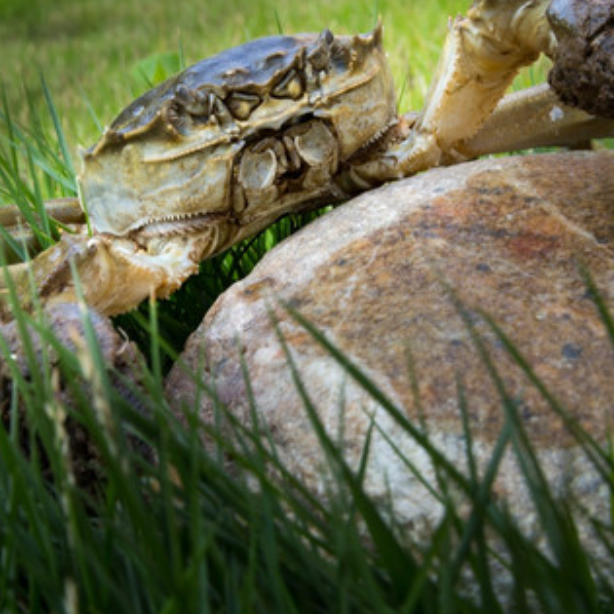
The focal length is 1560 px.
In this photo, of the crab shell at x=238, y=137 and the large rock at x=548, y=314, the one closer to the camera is the large rock.
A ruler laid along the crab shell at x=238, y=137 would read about 8 centimeters.
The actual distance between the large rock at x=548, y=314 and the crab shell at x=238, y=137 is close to 10 centimeters.
